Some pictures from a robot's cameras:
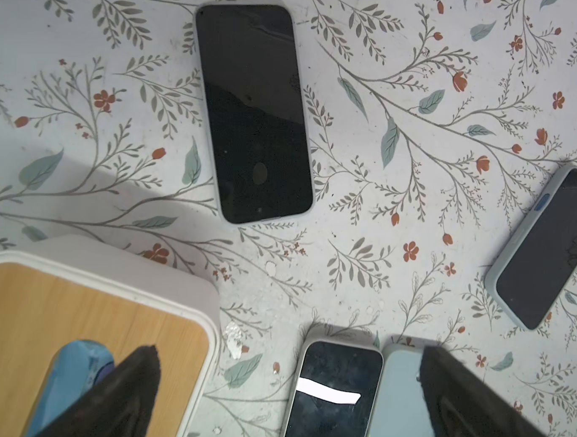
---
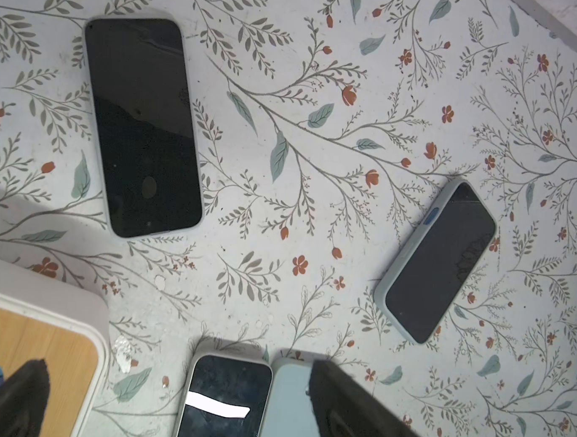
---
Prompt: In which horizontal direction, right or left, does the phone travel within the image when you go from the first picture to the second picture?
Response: Left.

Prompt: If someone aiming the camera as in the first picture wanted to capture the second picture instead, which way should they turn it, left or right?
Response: Right.

